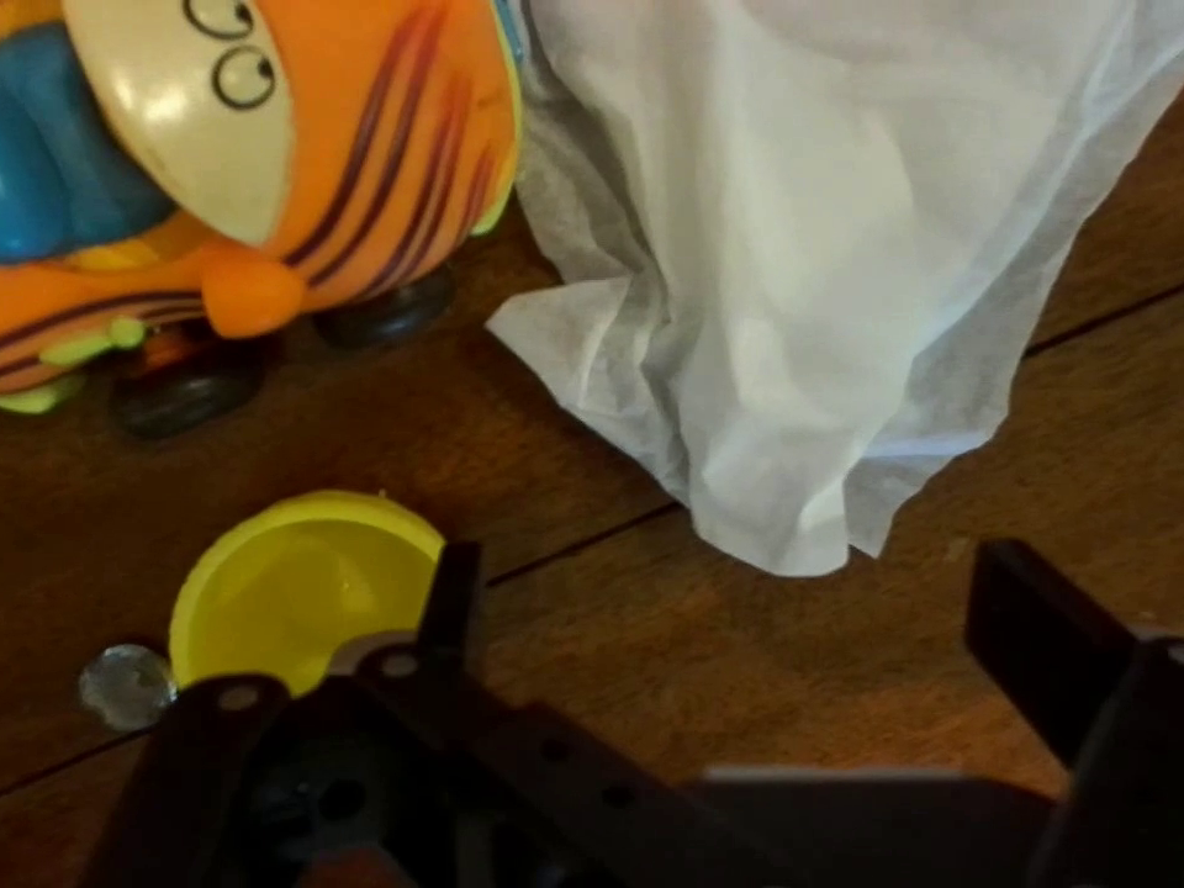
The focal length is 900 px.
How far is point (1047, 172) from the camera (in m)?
0.185
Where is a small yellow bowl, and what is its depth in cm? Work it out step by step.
Pixel: (312, 577)
Endpoints: (173, 665), (424, 521)
Apparent size = √((424 - 173)² + (665 - 521)²) = 289 px
Real size ≈ 5.9 cm
Distance = focal length × real size / apparent size = 900 × 5.9 / 289 = 18.4 cm
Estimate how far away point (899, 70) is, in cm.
19.1
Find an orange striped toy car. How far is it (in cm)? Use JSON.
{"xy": [88, 176], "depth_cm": 13.4}
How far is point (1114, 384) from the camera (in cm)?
22.8
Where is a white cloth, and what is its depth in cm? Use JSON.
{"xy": [822, 168], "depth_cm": 17.5}
